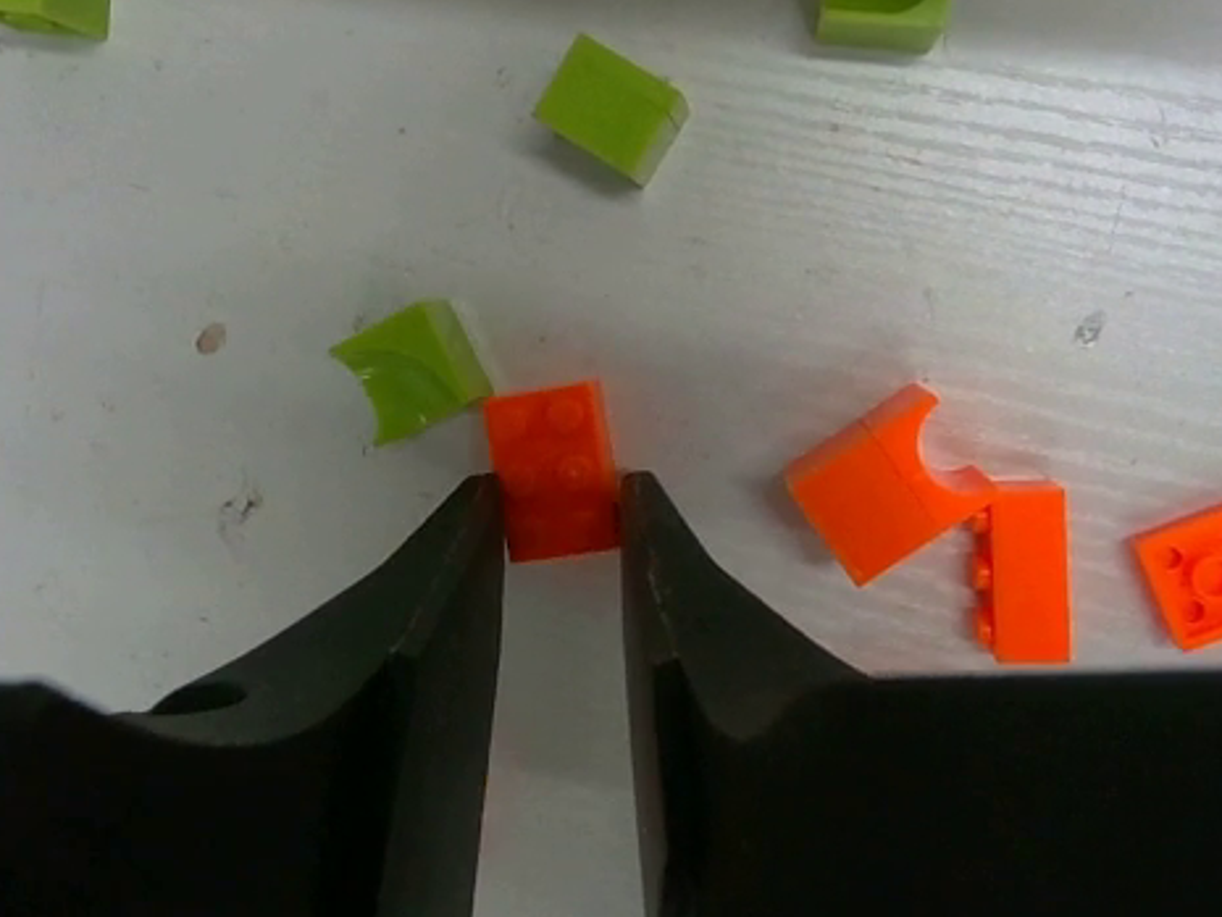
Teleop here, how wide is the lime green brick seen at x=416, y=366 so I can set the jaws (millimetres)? 17 millimetres
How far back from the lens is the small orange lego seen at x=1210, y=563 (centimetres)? 13.9 centimetres
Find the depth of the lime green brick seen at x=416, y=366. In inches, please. 5.7 inches
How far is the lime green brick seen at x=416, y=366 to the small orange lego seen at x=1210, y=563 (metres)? 0.111 metres
